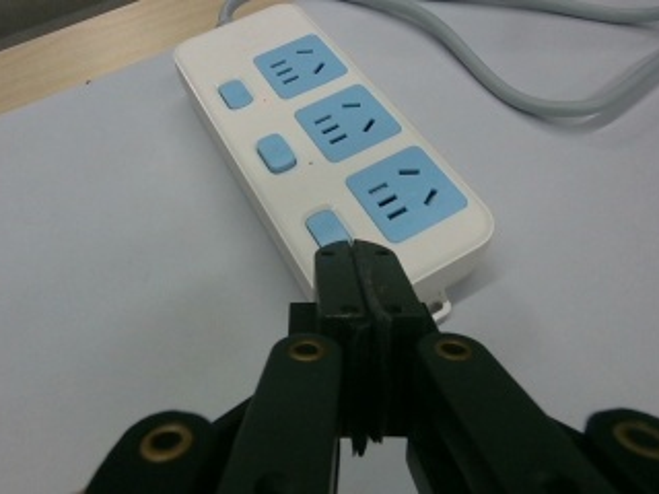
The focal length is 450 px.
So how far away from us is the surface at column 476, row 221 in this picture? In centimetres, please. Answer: 16.0
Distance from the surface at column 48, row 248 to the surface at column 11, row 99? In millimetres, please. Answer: 149
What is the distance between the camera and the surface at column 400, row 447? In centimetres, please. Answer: 15.2
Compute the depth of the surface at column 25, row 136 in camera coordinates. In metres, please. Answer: 0.232
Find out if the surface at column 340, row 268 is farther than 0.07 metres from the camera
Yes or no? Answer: Yes
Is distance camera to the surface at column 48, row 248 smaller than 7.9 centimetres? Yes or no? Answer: No
